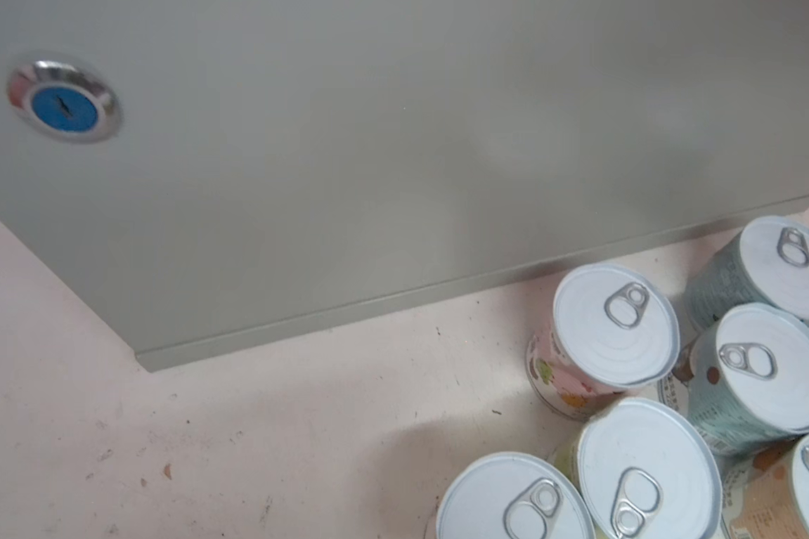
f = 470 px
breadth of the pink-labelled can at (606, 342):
6.8 cm
